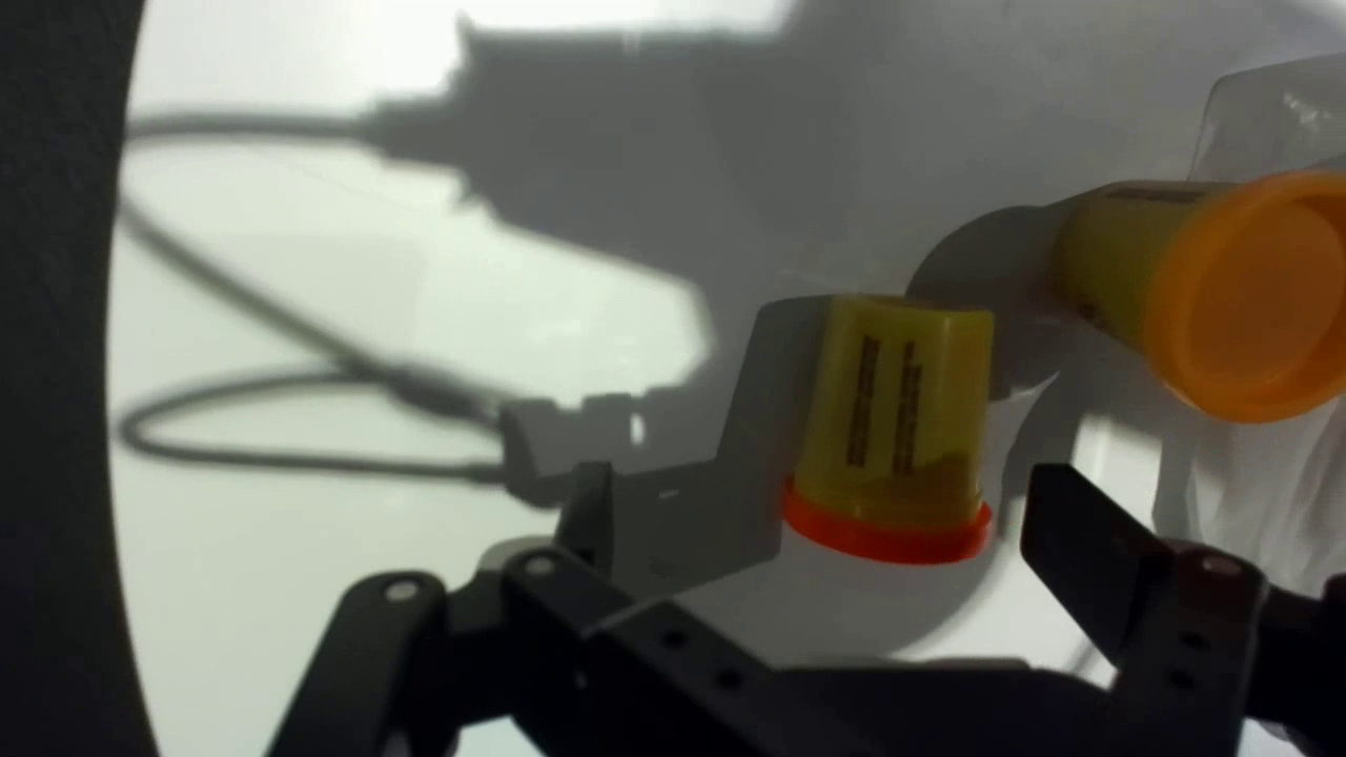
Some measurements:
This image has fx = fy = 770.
Length of the red-lidded tub? A rough figure will do.
Roughly 0.06 meters.
Give me the depth of the red-lidded tub. A rough figure will do.
Maybe 0.17 meters.
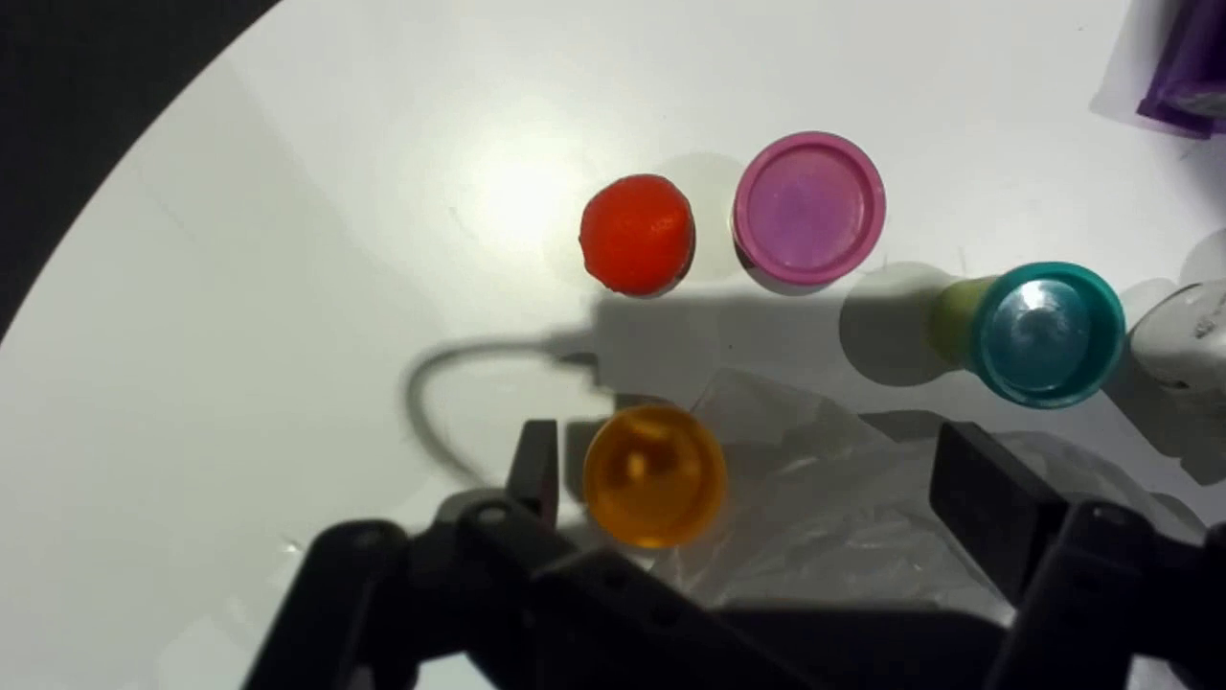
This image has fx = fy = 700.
Give me the depth of the orange pot. A rough figure will do.
Maybe 0.25 meters.
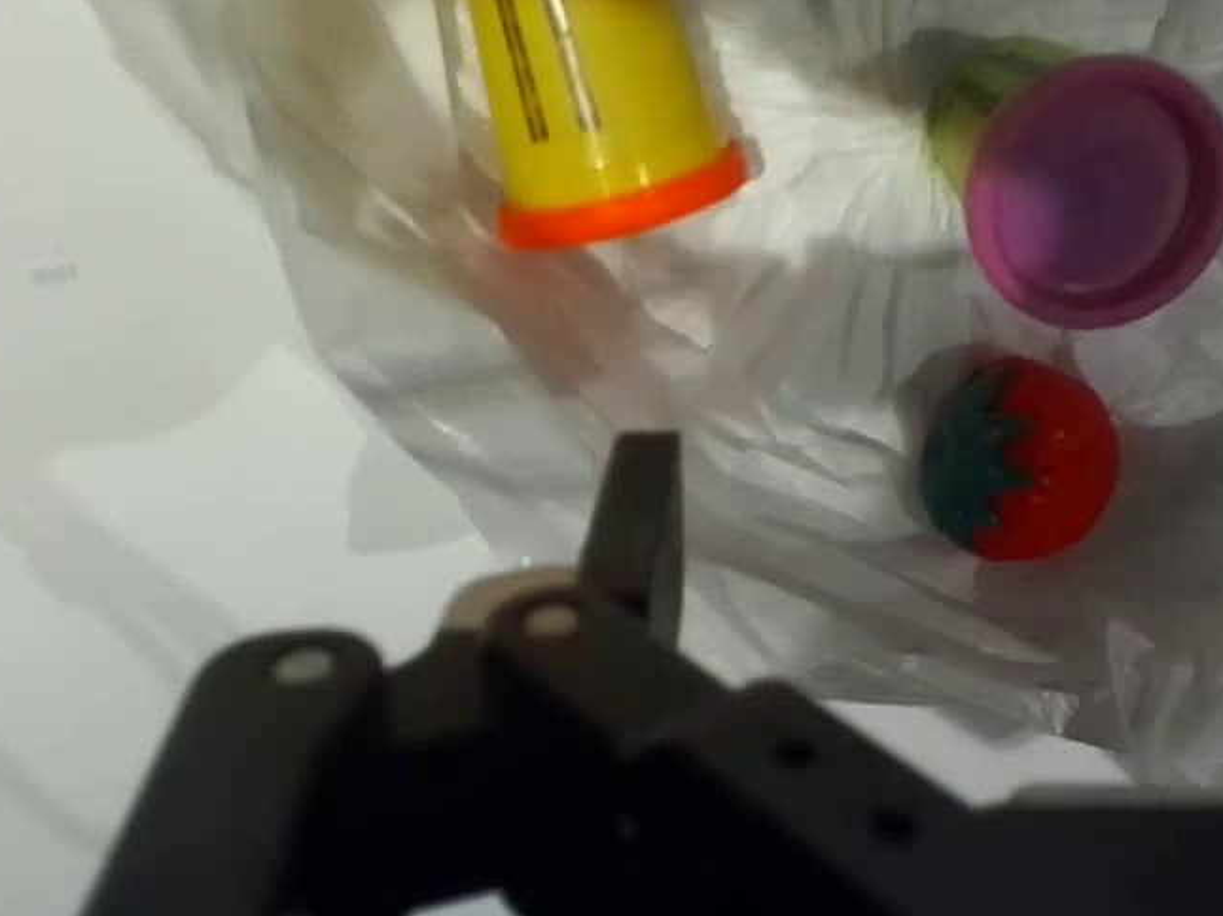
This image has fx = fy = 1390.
Give me the depth of the yellow tub. A rough figure will do.
Maybe 0.25 meters.
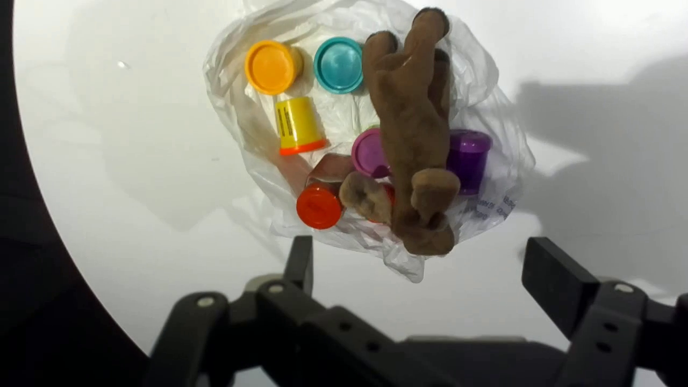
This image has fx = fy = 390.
Give me the depth of the purple container. A rough figure will do.
Maybe 0.40 meters.
